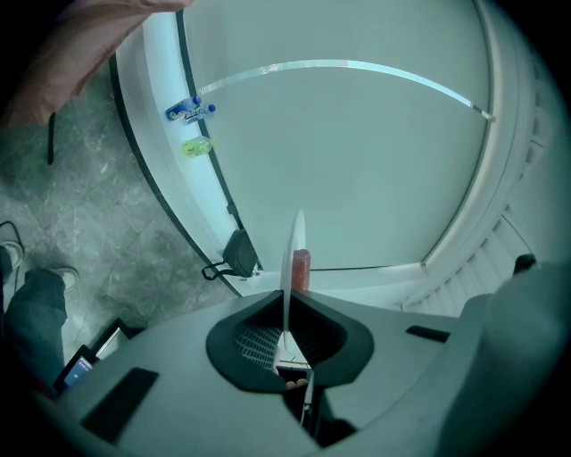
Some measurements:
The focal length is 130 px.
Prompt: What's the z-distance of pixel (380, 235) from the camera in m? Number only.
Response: 1.076

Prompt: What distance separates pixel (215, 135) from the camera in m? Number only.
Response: 0.705

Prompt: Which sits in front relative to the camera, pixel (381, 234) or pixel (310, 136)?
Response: pixel (310, 136)

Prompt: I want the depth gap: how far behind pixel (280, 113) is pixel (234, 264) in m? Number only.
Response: 0.422

